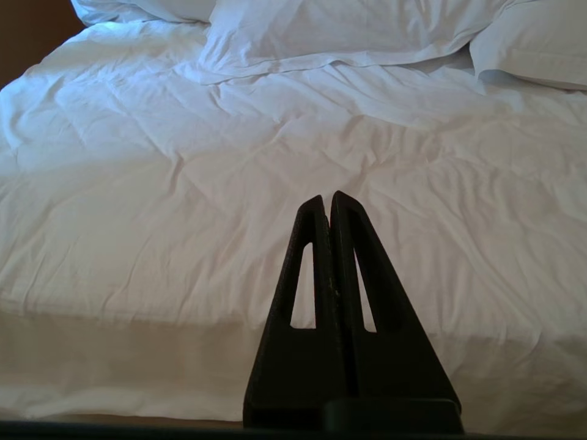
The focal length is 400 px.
Please report the distance between the lens and the point at (497, 103).
0.82 m.
From the camera's point of view, is the point at (278, 56) or the point at (496, 209) farther away?
The point at (278, 56).
Point to the white sheet, then give the depth in m.
(145, 184), 0.64 m
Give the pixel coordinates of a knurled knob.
No knurled knob in this image.
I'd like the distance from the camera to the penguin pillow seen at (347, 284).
Not in frame.
